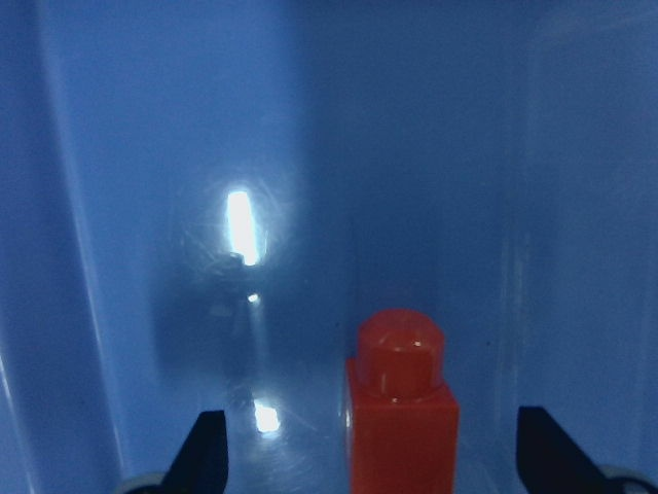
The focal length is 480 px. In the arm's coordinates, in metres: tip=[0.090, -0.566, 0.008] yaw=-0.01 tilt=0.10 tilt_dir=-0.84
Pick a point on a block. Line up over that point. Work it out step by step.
Block: pixel (404, 412)
Spot straight below the gripper: (368, 420)
Error right in the picture ≈ 0.008 m
Error up in the picture ≈ 0.013 m
Picture right, in the arm's axes = (cos(yaw), sin(yaw)) = (cos(-0.01), sin(-0.01)) = (1.000, -0.010)
Picture up, in the arm's axes = (-sin(yaw), cos(yaw)) = (0.010, 1.000)
Move = error right * picture right + error up * picture up = 0.008 * (1.000, -0.010) + 0.013 * (0.010, 1.000) = (0.008, 0.013) m
New position = tip + move = (0.090, -0.566) + (0.008, 0.013) = (0.098, -0.553) m
Length of the move = sqrt(0.008^2 + 0.013^2) = 0.015 m
Lined up to begin with (within 0.02 m)? 0.015 < 0.02, so yes
